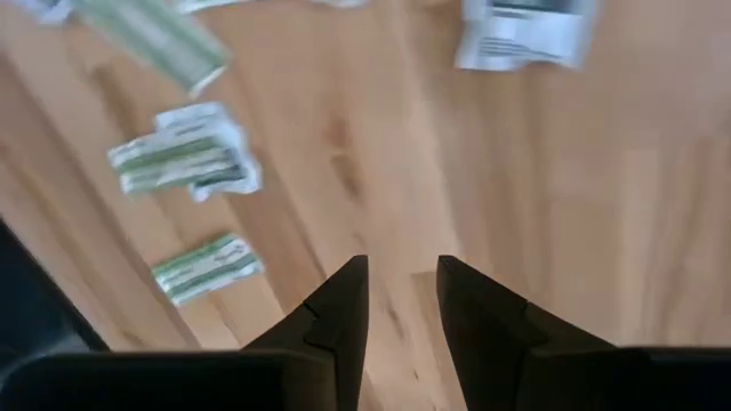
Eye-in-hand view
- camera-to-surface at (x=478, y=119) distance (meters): 0.18
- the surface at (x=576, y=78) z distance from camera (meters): 0.17
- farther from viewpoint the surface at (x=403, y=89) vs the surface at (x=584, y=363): surface at (x=403, y=89)
